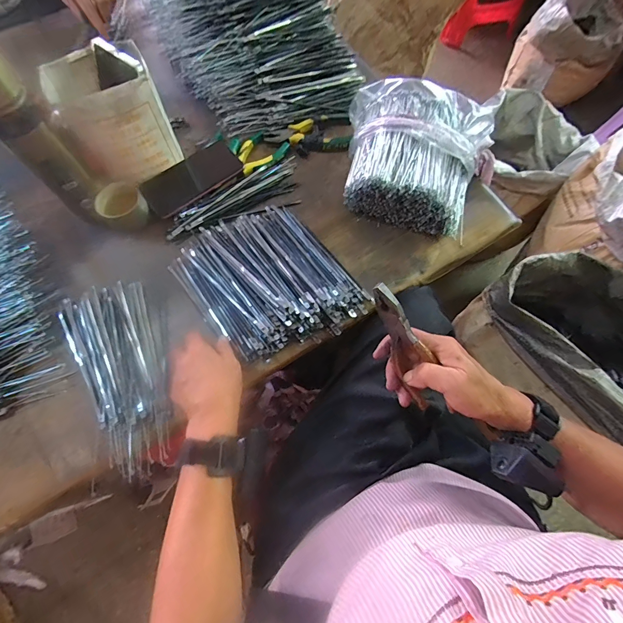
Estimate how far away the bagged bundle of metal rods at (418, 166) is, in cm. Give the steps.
Opposite edges: (418, 79), (418, 233)
True size ~ 23.3 cm
Apparent size = 233 - 79 = 154 px
Focal length ~ 340 px
Distance from the camera = focal length * true size / apparent size = 340 * 23.3 / 154 = 51.4 cm
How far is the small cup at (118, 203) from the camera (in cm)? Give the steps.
Opposite edges: (93, 207), (148, 207)
True size ~ 8.2 cm
Apparent size = 148 - 93 = 55 px
Distance from the camera = focal length * true size / apparent size = 340 * 8.2 / 55 = 50.7 cm
